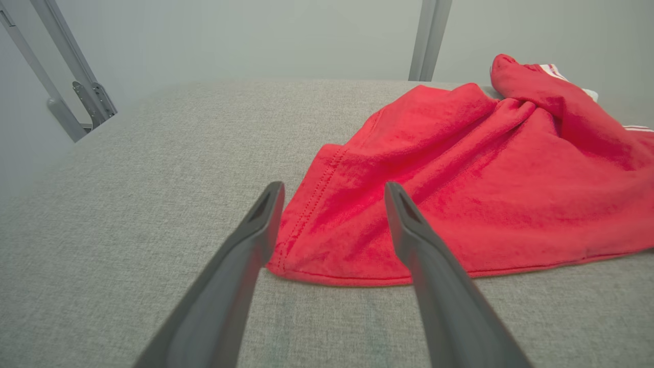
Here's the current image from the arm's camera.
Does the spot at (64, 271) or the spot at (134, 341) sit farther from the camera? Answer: The spot at (64, 271).
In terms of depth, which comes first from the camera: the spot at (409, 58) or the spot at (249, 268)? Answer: The spot at (249, 268).
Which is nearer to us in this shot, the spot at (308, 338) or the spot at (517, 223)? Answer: The spot at (308, 338).
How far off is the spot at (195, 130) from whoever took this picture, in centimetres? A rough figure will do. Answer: Roughly 28 centimetres.
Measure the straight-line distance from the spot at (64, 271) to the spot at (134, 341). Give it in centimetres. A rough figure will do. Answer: Roughly 8 centimetres.
